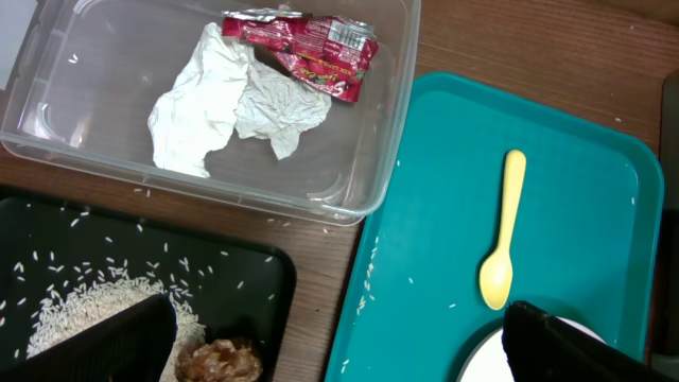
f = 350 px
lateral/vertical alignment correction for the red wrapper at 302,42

The offset is 33 mm to the left and 56 mm up.

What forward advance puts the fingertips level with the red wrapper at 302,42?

Something like 265 mm.

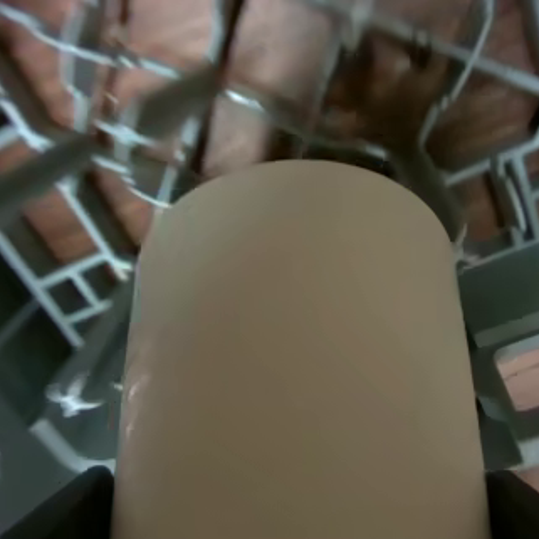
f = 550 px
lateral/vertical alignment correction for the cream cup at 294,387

The offset is 0 mm to the left and 27 mm up.

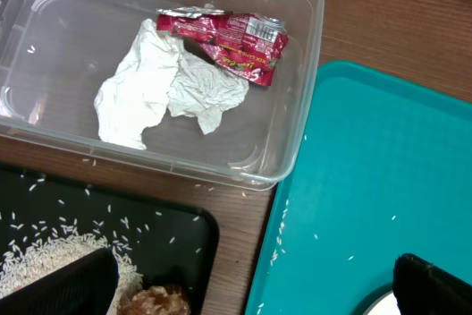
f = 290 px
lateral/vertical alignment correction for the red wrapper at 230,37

The offset is 28 mm to the left and 55 mm up.

